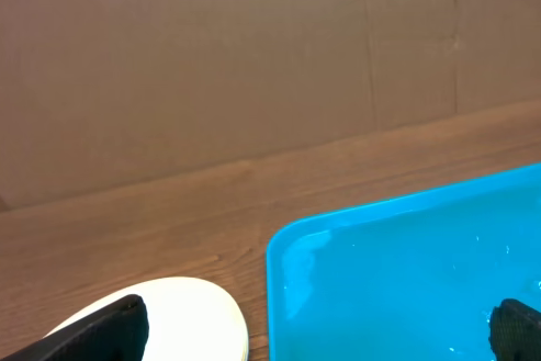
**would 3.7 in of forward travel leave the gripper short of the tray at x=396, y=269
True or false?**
true

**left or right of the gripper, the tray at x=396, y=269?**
right

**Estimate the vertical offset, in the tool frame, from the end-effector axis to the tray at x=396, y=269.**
down: 5.4 in

